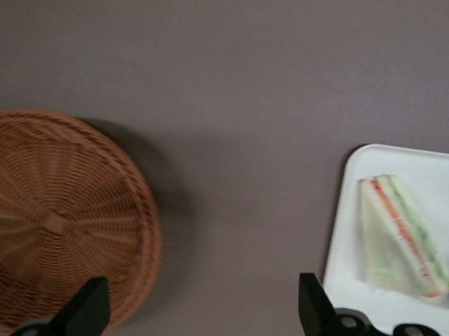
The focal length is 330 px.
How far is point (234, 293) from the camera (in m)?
0.452
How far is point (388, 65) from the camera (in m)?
0.396
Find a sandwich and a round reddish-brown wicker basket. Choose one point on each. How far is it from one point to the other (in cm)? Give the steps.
Sandwich: at (406, 260), depth ≈ 43.7 cm
Round reddish-brown wicker basket: at (69, 211), depth ≈ 42.4 cm
Difference across the image ≈ 45.4 cm
Depth difference = 43.7 − 42.4 = 1.3 cm
Total distance = √(difference across the image² + depth difference²) = √(45.4² + 1.3²) = 45.4 cm
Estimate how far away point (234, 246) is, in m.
0.441
